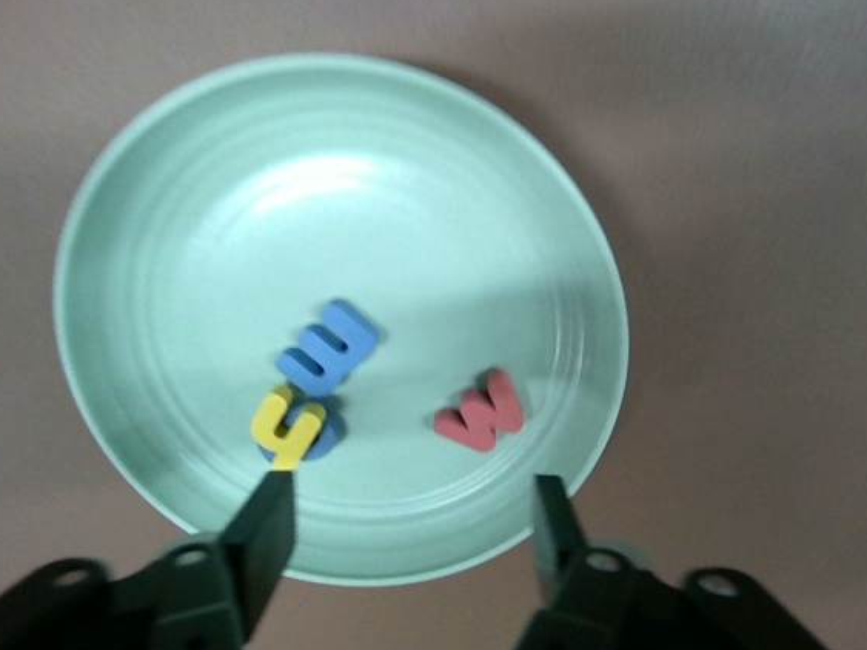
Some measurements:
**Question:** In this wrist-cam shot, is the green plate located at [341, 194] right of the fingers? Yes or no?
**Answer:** No.

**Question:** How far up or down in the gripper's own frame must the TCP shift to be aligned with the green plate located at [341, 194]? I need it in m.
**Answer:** 0.092 meters up.

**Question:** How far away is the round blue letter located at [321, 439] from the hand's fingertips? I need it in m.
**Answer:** About 0.083 meters.

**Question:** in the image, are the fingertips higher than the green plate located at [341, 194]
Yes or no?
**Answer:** No.

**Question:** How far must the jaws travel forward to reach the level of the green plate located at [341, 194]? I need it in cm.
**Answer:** About 5.4 centimeters.

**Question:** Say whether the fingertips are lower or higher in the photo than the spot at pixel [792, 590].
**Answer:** Higher.

